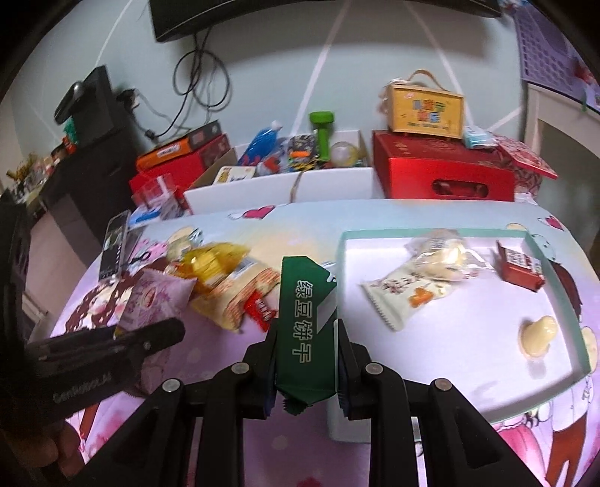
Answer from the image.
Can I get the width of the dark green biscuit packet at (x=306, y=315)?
24 millimetres
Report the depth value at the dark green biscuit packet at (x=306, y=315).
98 millimetres
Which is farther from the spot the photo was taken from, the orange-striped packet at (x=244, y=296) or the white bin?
the white bin
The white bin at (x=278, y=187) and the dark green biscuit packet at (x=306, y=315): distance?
372 millimetres
